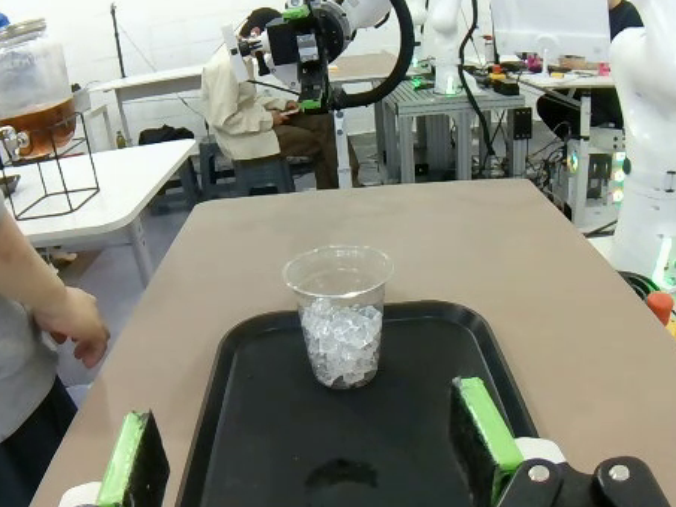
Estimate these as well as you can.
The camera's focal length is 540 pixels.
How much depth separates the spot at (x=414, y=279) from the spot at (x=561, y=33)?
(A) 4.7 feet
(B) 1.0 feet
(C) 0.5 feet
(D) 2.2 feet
(A)
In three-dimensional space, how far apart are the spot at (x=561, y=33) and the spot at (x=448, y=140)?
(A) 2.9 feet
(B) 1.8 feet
(A)
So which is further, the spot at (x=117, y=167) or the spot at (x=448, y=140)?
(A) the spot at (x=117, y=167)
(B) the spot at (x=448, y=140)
(B)
